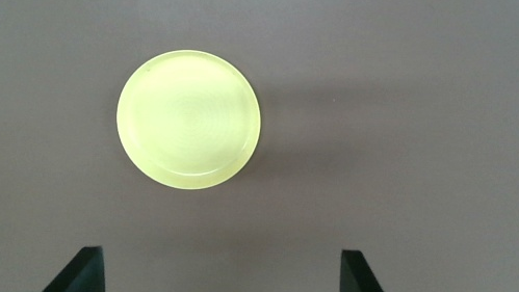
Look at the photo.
Work out how much the end effector should move sideways and vertically to point at the yellow plate near (188, 107).
a. left by 6.9cm; down by 2.2cm b. left by 6.9cm; up by 2.2cm c. right by 6.9cm; up by 2.2cm d. right by 6.9cm; down by 2.2cm
Answer:
b
How far should the end effector advance along its axis to be level with the yellow plate near (188, 107)?
a. 19.8cm b. 37.3cm c. 70.2cm d. 132.4cm
Answer:
b
